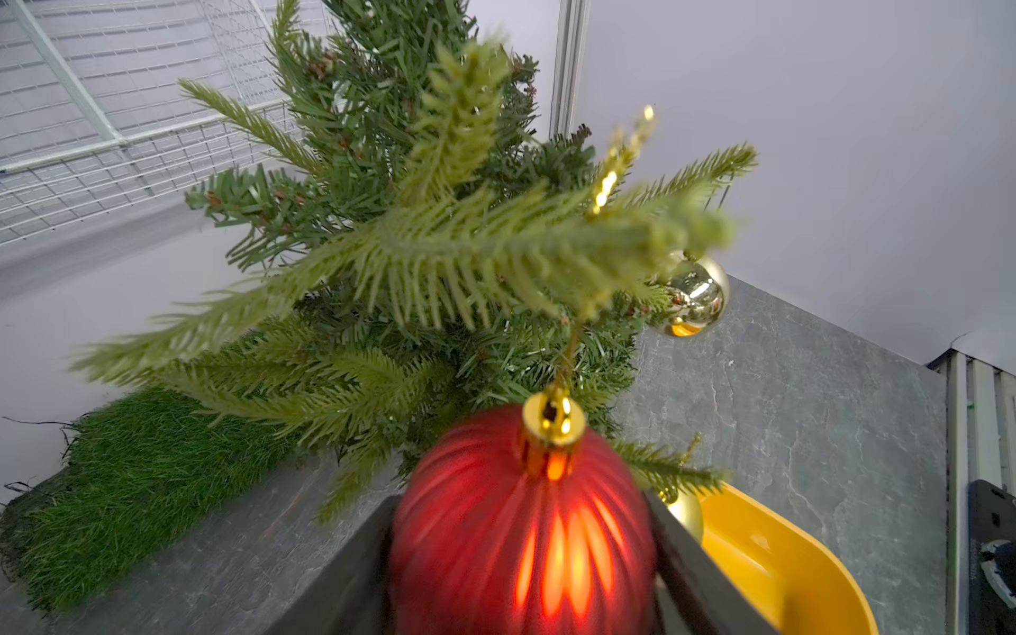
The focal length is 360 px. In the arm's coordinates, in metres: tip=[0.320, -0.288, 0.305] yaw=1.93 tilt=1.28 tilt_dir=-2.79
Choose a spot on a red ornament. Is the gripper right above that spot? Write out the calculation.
Red ornament: at (523, 527)
Spot straight below the gripper: (512, 514)
Error right in the picture ≈ 0.001 m
Error up in the picture ≈ -0.013 m
Picture right, in the arm's axes = (cos(yaw), sin(yaw)) = (cos(1.93), sin(1.93)) = (-0.352, 0.936)
Picture up, in the arm's axes = (-sin(yaw), cos(yaw)) = (-0.936, -0.352)
Move = error right × picture right + error up × picture up = 0.001 × (-0.352, 0.936) + (-0.013) × (-0.936, -0.352) = (0.012, 0.006) m
Target = tip + move = (0.320, -0.288) + (0.012, 0.006) = (0.332, -0.282) m
Distance to move = √(0.012² + 0.006²) = 0.013 m
Lined up (within 0.02 m)? 0.013 < 0.02, so yes
